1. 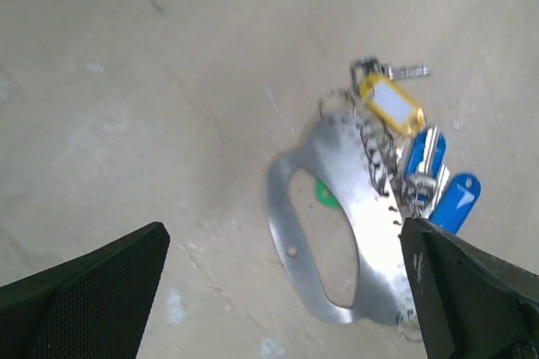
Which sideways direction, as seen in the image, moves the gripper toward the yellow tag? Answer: right
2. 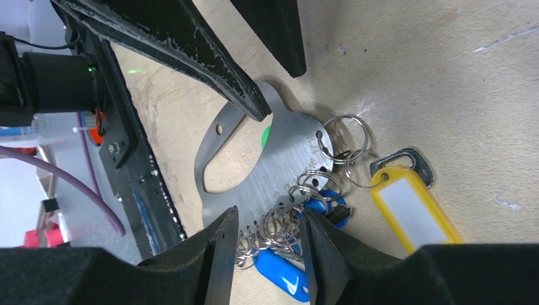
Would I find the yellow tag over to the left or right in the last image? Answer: right
